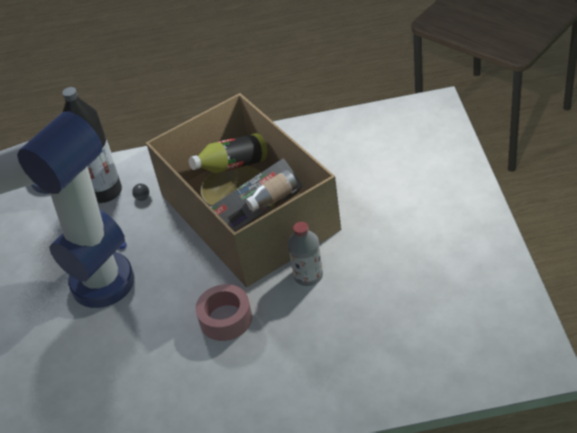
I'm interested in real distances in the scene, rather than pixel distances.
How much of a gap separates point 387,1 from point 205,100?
0.931 metres

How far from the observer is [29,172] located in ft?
6.103

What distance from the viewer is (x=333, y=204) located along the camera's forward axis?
212.8 cm

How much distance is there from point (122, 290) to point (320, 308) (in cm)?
43.6

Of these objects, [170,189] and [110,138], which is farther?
[110,138]

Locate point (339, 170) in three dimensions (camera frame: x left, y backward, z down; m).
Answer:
(-0.122, -2.335, -0.112)

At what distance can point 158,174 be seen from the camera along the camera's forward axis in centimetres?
227.5

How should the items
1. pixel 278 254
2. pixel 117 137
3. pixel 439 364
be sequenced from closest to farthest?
pixel 439 364 < pixel 278 254 < pixel 117 137

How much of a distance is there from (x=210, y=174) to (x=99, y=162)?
26.0cm

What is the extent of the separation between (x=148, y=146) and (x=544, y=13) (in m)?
1.576

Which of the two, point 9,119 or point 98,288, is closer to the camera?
point 98,288

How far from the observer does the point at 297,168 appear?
7.311 ft

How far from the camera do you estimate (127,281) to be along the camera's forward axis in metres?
2.124

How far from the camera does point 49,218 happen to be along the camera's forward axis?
7.669 feet

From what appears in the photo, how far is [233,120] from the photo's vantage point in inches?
92.20

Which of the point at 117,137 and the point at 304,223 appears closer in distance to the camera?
the point at 304,223

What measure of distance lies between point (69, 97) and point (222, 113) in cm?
36.2

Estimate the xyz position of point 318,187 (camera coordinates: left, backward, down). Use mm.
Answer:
(-64, -2065, -62)

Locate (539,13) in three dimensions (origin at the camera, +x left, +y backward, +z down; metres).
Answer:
(-0.821, -3.176, -0.664)

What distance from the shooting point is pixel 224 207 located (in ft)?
6.972

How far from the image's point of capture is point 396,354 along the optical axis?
1.946 metres

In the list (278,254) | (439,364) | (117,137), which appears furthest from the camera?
(117,137)

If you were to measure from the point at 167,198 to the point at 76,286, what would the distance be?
324mm
